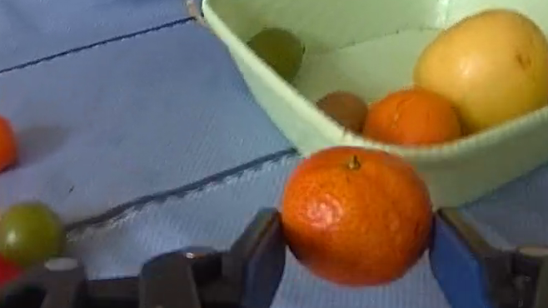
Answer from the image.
Question: To set a sponge in the same half of the image as the large yellow fruit at <482, 67>, should the robot put it in the left or right half?
Answer: right

Question: Suppose someone pokes the green tomato at <29, 234> so it slides right in the picture; does it go toward the centre or away from the centre of the frame?
Answer: toward the centre

Question: Drawing a vertical divider line midway between the mandarin at <356, 215> and the large yellow fruit at <482, 67>, which side of it is the mandarin at <356, 215> on, left or right?
Answer: left

Question: If someone looked at this image through the back of the sheet, on which side of the green tomato at <29, 234> would they see the mandarin at <356, 215>, left or right?
Answer: left

Question: Looking from the bottom of the picture upward, is the large yellow fruit at <482, 67> seen later than the green tomato at <29, 234>?
Answer: yes

